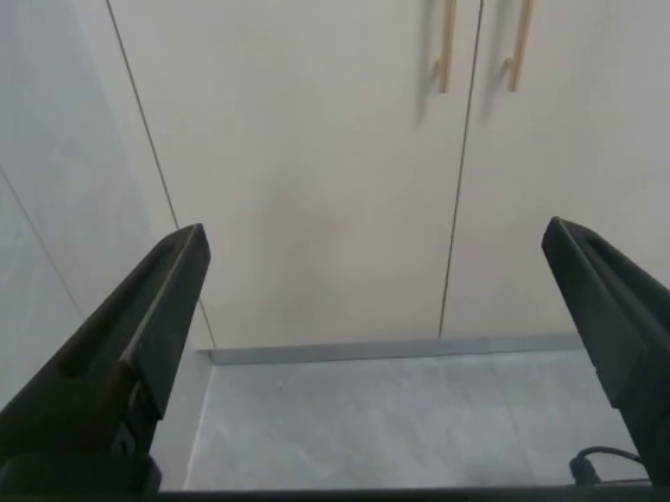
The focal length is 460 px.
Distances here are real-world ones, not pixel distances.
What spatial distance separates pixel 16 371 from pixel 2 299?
64 mm

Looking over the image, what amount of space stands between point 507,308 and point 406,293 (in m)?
0.18

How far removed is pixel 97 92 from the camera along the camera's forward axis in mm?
517

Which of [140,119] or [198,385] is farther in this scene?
[198,385]

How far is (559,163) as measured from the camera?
0.61 m

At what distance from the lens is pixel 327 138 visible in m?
0.58

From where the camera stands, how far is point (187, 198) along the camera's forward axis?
62.4cm

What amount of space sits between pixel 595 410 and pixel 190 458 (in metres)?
0.72

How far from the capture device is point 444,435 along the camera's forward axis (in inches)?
30.82

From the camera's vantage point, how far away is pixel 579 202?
65.1 centimetres

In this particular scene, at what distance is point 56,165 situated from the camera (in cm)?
45.0

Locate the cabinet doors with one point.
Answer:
(317,166)

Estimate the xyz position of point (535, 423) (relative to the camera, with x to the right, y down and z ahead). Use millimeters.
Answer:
(358, 308, 796)

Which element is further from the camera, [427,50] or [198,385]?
[198,385]

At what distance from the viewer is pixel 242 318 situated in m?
0.76

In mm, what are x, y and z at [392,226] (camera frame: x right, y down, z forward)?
(85, -35, 665)

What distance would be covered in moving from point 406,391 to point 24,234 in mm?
663

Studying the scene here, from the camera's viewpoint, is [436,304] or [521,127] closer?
[521,127]
